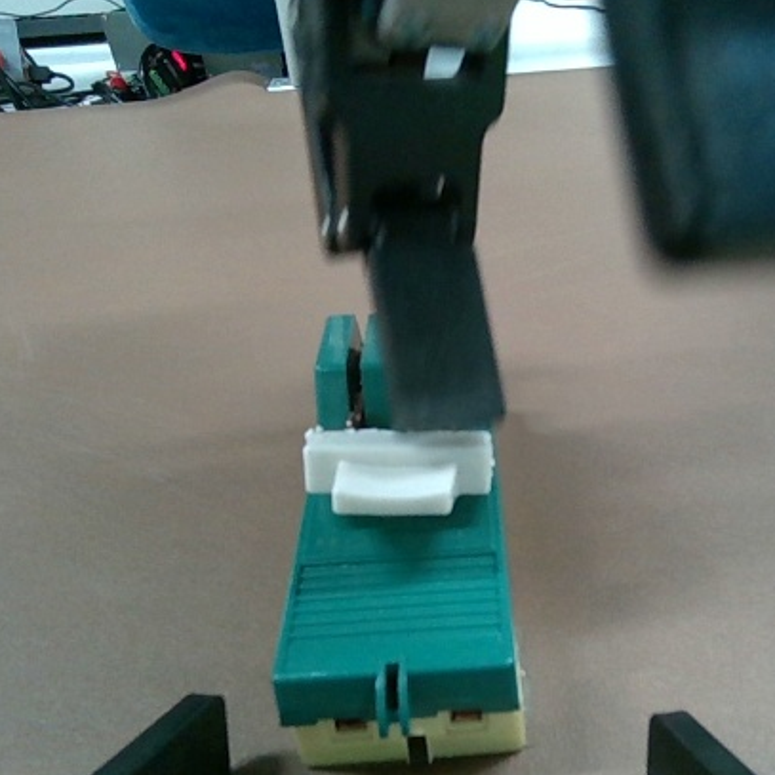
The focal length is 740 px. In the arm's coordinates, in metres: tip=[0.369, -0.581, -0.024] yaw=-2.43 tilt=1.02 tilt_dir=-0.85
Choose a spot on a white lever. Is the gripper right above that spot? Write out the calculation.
White lever: at (397, 471)
Spot straight below the gripper: (443, 730)
Offset right in the image: about -0.005 m
Offset up in the image: about 0.020 m
Image right, in the arm's axes = (cos(yaw), sin(yaw)) = (cos(-2.43), sin(-2.43)) = (-0.757, -0.653)
Image up, in the arm's axes = (-sin(yaw), cos(yaw)) = (0.653, -0.757)
Move = offset right * image right + offset up * image up = -0.005 * (-0.757, -0.653) + 0.020 * (0.653, -0.757) = (0.017, -0.012) m
Goal = tip + move = (0.369, -0.581) + (0.017, -0.012) = (0.386, -0.593) m
Length of the move = sqrt(0.017^2 + (-0.012)^2) = 0.021 m
Lined up (within 0.02 m)? 0.021 >= 0.02, so no
